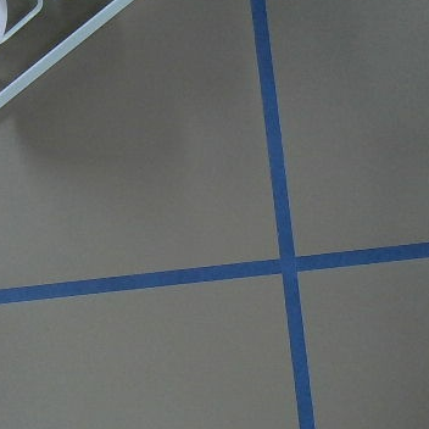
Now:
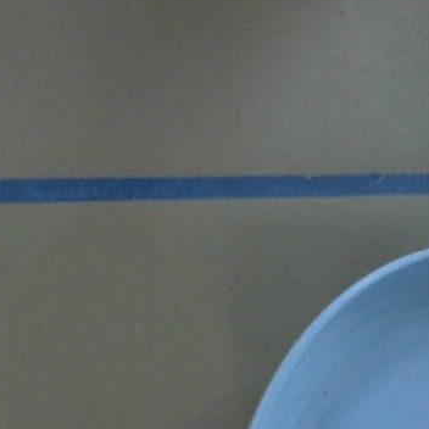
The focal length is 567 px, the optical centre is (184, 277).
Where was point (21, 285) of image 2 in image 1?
out of view
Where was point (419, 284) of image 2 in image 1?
out of view
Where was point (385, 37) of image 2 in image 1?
out of view
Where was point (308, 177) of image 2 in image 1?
out of view
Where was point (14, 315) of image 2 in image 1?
out of view
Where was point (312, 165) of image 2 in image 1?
out of view
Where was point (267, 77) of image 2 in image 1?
out of view
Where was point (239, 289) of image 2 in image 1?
out of view
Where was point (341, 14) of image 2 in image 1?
out of view
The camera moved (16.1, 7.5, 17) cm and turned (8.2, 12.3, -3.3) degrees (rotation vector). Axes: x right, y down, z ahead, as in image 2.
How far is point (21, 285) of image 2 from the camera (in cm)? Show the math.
Match in image 1: out of view, so can't triangulate
Depth: about 21.9 cm
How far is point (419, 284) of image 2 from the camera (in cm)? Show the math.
Match in image 1: out of view, so can't triangulate
Depth: about 19.8 cm
